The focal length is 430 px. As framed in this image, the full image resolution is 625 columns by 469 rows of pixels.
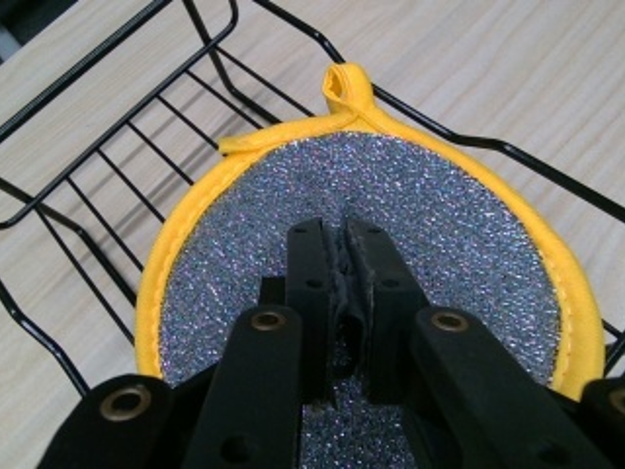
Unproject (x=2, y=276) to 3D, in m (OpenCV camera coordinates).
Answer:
(-0.154, 0.021, 0.203)

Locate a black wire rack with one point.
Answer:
(30, 210)

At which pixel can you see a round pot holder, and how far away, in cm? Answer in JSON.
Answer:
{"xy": [428, 225], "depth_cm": 11.8}

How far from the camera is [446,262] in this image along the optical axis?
0.371 ft

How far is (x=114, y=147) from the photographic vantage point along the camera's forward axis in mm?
223

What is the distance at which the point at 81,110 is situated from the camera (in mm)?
239

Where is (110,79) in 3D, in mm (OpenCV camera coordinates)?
(-119, -92, 245)

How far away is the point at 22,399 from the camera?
178 millimetres

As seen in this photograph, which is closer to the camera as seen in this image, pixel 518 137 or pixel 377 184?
pixel 377 184

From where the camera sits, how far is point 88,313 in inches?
7.41

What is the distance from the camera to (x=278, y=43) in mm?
234

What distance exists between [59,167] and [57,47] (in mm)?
94

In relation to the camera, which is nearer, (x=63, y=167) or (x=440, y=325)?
(x=440, y=325)

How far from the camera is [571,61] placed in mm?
197

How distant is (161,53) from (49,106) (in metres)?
0.073

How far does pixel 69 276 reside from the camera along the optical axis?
0.198 metres

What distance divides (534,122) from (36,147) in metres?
0.259

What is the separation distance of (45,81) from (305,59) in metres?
0.163

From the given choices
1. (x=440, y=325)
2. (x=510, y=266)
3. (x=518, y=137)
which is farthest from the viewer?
(x=518, y=137)
